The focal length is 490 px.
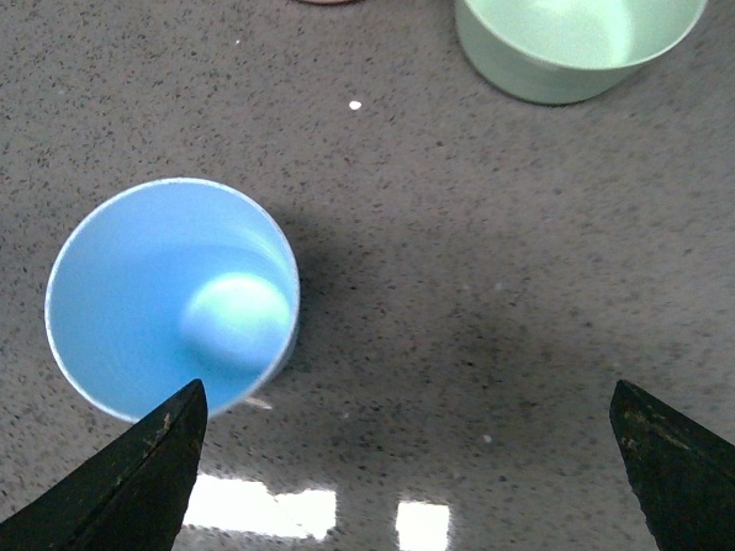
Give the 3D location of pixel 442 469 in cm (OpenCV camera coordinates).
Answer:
(3.2, 8.3, 21.0)

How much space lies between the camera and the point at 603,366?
0.223 m

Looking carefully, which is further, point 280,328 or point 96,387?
point 280,328

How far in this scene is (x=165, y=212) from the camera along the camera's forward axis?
165mm

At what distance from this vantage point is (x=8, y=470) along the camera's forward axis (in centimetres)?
20.6

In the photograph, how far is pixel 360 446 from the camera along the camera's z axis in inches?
8.32

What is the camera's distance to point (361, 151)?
0.247 meters

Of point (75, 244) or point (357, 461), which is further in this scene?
point (357, 461)

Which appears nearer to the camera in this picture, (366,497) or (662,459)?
(662,459)

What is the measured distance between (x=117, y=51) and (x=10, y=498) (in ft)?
0.730

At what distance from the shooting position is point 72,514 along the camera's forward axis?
62 millimetres

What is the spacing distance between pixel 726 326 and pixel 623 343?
2.00 inches

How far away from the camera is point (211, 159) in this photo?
24.4 cm

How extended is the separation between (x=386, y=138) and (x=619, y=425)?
185 mm

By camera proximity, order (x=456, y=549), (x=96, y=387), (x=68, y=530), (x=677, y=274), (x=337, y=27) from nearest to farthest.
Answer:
(x=68, y=530) → (x=96, y=387) → (x=456, y=549) → (x=677, y=274) → (x=337, y=27)

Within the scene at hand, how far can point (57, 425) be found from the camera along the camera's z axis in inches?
8.32

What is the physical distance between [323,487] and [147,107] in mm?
205

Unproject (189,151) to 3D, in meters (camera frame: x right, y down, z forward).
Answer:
(-0.089, -0.062, 0.245)

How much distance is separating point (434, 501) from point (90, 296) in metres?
0.156

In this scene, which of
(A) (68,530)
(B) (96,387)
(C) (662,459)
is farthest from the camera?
(B) (96,387)

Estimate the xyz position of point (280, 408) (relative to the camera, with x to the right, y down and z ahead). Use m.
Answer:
(-0.038, 0.059, 0.215)

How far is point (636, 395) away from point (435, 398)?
13.0 centimetres

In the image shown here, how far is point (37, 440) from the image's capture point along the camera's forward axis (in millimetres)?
210
